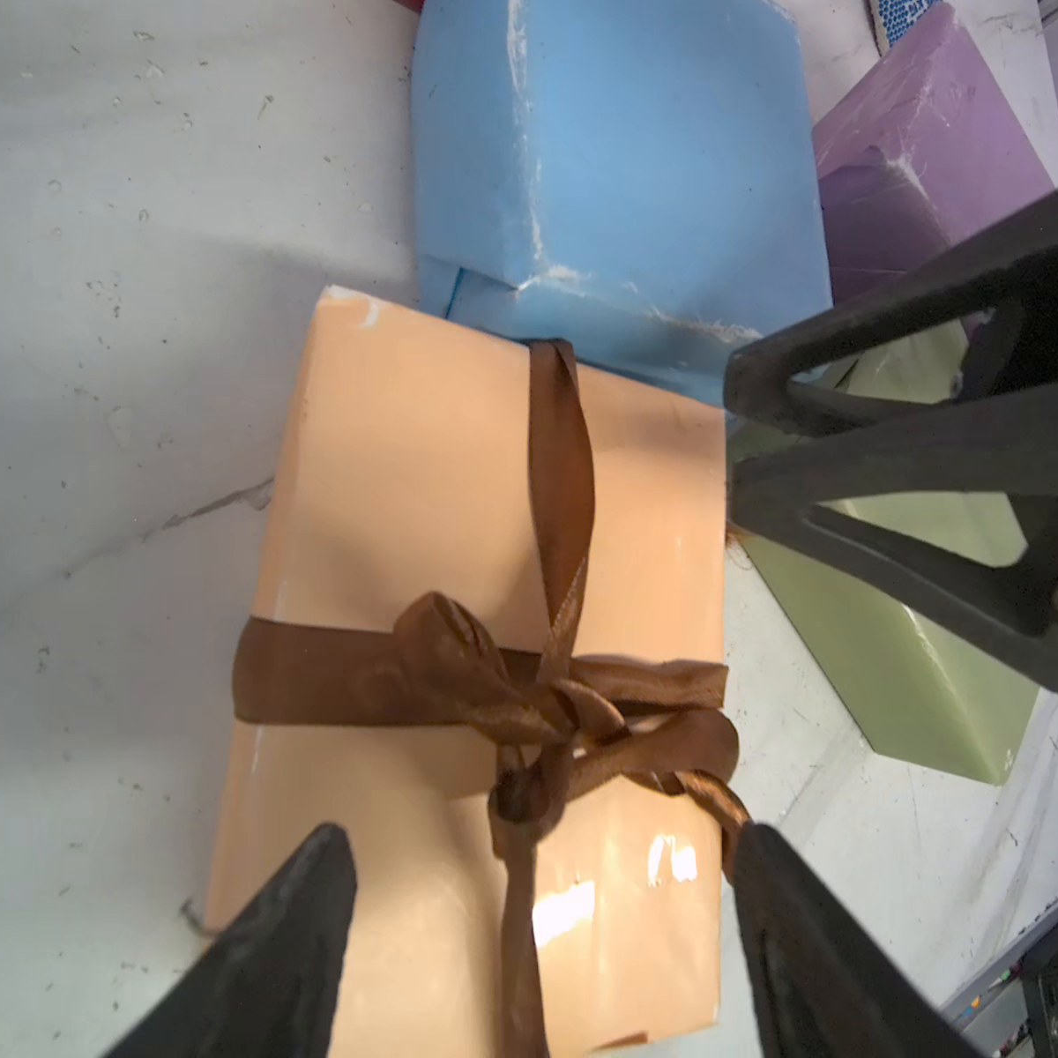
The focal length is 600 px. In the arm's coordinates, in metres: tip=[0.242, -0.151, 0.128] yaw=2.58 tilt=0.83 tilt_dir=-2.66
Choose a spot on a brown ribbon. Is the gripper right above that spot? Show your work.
Brown ribbon: at (554, 707)
Going straight down, the gripper lands at: (487, 818)
Offset right in the picture ≈ 0.016 m
Offset up in the picture ≈ 0.020 m
Picture right, in the arm's axes = (cos(yaw), sin(yaw)) = (cos(2.58), sin(2.58)) = (-0.846, 0.533)
Picture up, in the arm's axes = (-sin(yaw), cos(yaw)) = (-0.533, -0.846)
Move = offset right × picture right + offset up × picture up = 0.016 × (-0.846, 0.533) + 0.020 × (-0.533, -0.846) = (-0.024, -0.008) m
New position = tip + move = (0.242, -0.151) + (-0.024, -0.008) = (0.218, -0.159) m
Length of the move = √((-0.024)² + (-0.008)²) = 0.025 m
Lined up (within 0.02 m)? 0.025 ≥ 0.02, so no
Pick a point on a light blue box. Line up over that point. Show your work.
Light blue box: at (618, 204)
Going straight down, the gripper lands at: (487, 818)
Offset right in the picture ≈ 0.035 m
Offset up in the picture ≈ 0.146 m
Picture right, in the arm's axes = (cos(yaw), sin(yaw)) = (cos(2.58), sin(2.58)) = (-0.846, 0.533)
Picture up, in the arm's axes = (-sin(yaw), cos(yaw)) = (-0.533, -0.846)
Move = offset right × picture right + offset up × picture up = 0.035 × (-0.846, 0.533) + 0.146 × (-0.533, -0.846) = (-0.107, -0.105) m
New position = tip + move = (0.242, -0.151) + (-0.107, -0.105) = (0.135, -0.256) m
Length of the move = √((-0.107)² + (-0.105)²) = 0.150 m
Already lined up (within 0.02 m)? 0.150 ≥ 0.02, so no
